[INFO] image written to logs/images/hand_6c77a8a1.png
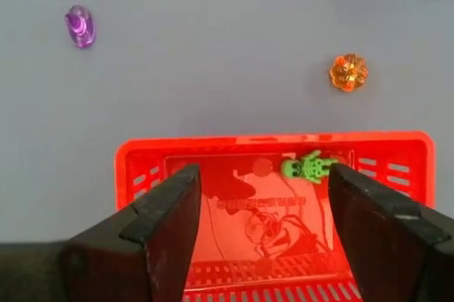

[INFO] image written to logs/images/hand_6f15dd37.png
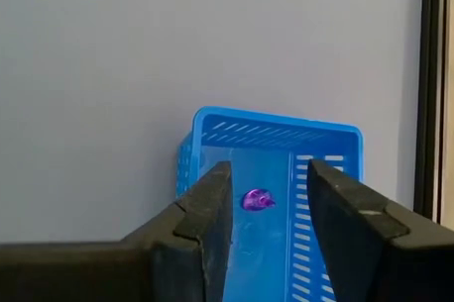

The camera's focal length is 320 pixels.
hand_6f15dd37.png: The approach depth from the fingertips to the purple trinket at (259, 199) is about 9 centimeters.
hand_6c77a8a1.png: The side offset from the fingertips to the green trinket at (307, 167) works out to 3 centimeters to the right.
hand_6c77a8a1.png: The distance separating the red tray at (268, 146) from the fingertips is 5 centimeters.
